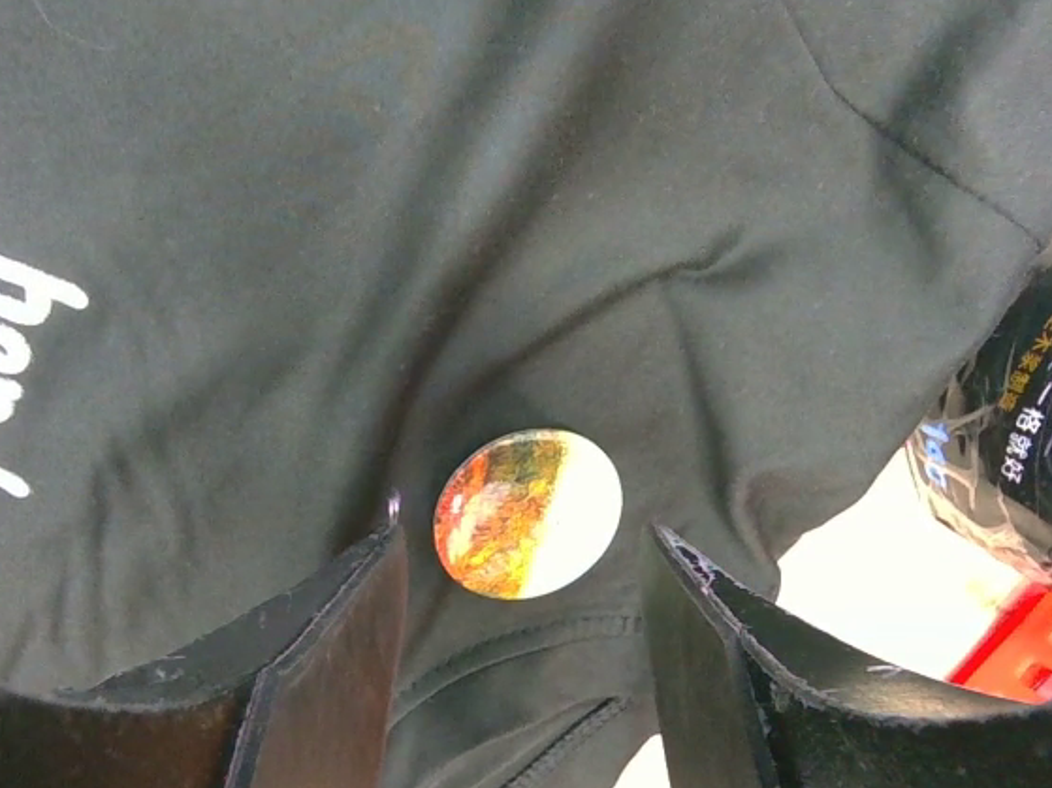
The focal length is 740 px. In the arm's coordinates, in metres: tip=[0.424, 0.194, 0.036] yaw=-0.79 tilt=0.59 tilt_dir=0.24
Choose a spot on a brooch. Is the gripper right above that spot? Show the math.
Brooch: at (527, 514)
Where the gripper would land: (500, 511)
Offset right in the image ≈ 0.006 m
Offset up in the image ≈ -0.001 m
Image right, in the arm's axes = (cos(yaw), sin(yaw)) = (cos(-0.79), sin(-0.79)) = (0.704, -0.710)
Image up, in the arm's axes = (-sin(yaw), cos(yaw)) = (0.710, 0.704)
Move = offset right × image right + offset up × image up = 0.006 × (0.704, -0.710) + (-0.001) × (0.710, 0.704) = (0.004, -0.005) m
New position = tip + move = (0.424, 0.194) + (0.004, -0.005) = (0.428, 0.189) m
Distance to move = √(0.004² + (-0.005)²) = 0.006 m
Lined up (within 0.02 m)? 0.006 < 0.02, so yes
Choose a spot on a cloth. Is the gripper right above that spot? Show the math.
Cloth: at (477, 236)
Where the gripper would land: (500, 511)
Offset right in the image ≈ -0.004 m
Offset up in the image ≈ 0.059 m
Image right, in the arm's axes = (cos(yaw), sin(yaw)) = (cos(-0.79), sin(-0.79)) = (0.704, -0.710)
Image up, in the arm's axes = (-sin(yaw), cos(yaw)) = (0.710, 0.704)
Move = offset right × image right + offset up × image up = -0.004 × (0.704, -0.710) + 0.059 × (0.710, 0.704) = (0.039, 0.044) m
New position = tip + move = (0.424, 0.194) + (0.039, 0.044) = (0.463, 0.238) m
Distance to move = √(0.039² + 0.044²) = 0.059 m
Lined up (within 0.02 m)? 0.059 ≥ 0.02, so no
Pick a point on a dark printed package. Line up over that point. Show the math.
Dark printed package: at (1041, 425)
Where the gripper would land: (500, 511)
Offset right in the image ≈ 0.112 m
Offset up in the image ≈ 0.019 m
Image right, in the arm's axes = (cos(yaw), sin(yaw)) = (cos(-0.79), sin(-0.79)) = (0.704, -0.710)
Image up, in the arm's axes = (-sin(yaw), cos(yaw)) = (0.710, 0.704)
Move = offset right × image right + offset up × image up = 0.112 × (0.704, -0.710) + 0.019 × (0.710, 0.704) = (0.092, -0.066) m
New position = tip + move = (0.424, 0.194) + (0.092, -0.066) = (0.516, 0.128) m
Distance to move = √(0.092² + (-0.066)²) = 0.113 m
Lined up to begin with (within 0.02 m)? 0.113 ≥ 0.02, so no
